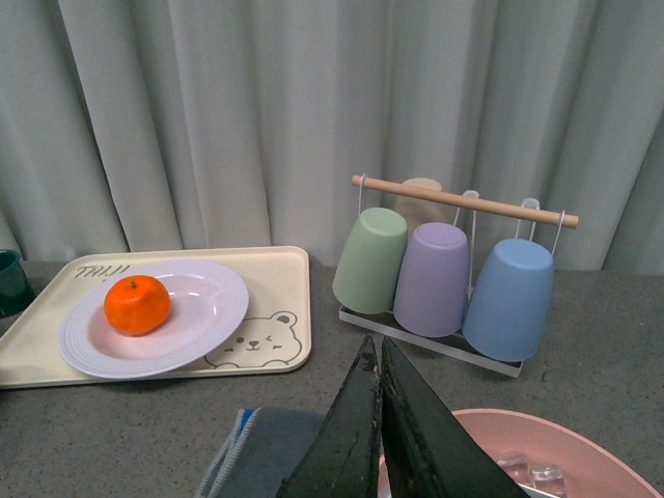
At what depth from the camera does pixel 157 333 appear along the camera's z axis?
524 millimetres

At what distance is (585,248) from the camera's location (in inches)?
25.25

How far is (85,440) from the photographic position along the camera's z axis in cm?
39.7

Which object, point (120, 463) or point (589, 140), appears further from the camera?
point (589, 140)

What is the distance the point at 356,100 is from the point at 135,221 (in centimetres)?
38.2

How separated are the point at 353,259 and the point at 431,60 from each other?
280 mm

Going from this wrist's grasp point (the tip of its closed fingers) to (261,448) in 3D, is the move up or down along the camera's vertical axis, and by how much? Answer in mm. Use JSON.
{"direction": "down", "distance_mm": 151}

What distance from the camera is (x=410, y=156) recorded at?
1.960 ft

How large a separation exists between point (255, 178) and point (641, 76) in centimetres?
52.1

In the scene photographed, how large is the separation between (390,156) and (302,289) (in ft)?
0.775

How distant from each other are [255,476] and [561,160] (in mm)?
593

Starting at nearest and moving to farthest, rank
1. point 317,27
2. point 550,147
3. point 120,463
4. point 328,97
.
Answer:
point 120,463 → point 317,27 → point 328,97 → point 550,147

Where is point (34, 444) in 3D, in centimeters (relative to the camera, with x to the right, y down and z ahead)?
(-28.7, 18.4, 39.4)

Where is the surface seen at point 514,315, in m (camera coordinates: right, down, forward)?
(0.170, 0.058, 0.386)

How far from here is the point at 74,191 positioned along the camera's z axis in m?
0.609

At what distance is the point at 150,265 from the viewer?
0.619 m

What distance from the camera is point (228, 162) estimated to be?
58.8 centimetres

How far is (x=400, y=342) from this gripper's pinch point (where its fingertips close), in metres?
0.428

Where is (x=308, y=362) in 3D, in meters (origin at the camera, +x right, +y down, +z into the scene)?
(-0.028, 0.128, 0.486)

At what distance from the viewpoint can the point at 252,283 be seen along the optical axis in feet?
2.034

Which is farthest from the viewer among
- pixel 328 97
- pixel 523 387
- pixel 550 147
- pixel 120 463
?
pixel 550 147

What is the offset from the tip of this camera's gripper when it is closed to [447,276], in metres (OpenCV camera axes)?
(0.106, 0.000, 0.307)

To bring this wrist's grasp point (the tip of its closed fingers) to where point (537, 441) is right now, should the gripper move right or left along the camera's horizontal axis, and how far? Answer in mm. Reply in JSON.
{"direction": "right", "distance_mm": 141}

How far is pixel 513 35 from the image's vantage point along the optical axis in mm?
524

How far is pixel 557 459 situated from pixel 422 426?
291mm

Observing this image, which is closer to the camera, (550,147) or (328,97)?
(328,97)

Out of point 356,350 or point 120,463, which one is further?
point 356,350
